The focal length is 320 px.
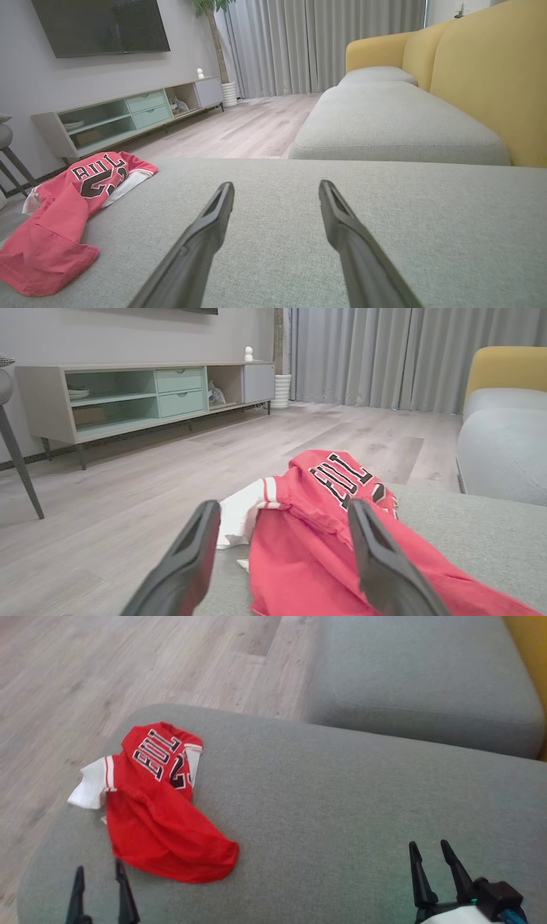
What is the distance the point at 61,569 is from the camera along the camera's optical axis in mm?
896

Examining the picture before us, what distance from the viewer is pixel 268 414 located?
3199 mm

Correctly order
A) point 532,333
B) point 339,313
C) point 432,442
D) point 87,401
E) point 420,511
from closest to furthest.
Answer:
point 420,511 → point 87,401 → point 432,442 → point 532,333 → point 339,313

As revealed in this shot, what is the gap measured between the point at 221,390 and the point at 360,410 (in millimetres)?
1593

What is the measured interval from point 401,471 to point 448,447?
0.711 meters

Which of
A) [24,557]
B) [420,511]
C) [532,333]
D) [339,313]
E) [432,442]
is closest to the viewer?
[420,511]

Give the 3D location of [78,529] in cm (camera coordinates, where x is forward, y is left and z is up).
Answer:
(111.0, 68.3, -23.5)

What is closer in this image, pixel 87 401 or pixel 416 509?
pixel 416 509

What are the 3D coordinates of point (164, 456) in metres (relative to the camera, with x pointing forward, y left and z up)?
(1.913, 0.646, 0.031)

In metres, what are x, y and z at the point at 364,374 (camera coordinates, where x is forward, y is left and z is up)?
(3.785, -1.066, 1.013)

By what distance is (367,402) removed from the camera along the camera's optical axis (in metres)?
3.843

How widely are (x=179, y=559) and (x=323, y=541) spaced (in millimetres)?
213

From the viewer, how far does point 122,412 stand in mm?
2135

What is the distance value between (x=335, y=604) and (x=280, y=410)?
11.008 feet

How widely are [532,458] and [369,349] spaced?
3.268 meters

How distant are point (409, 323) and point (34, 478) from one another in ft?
11.766

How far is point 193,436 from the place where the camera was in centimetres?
238.3

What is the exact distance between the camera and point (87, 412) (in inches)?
74.56

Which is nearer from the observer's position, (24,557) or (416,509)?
(416,509)

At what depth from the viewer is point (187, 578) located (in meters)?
0.074

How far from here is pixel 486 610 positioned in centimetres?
17.4

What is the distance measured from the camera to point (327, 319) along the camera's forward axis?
3.844m

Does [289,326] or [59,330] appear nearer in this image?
[59,330]
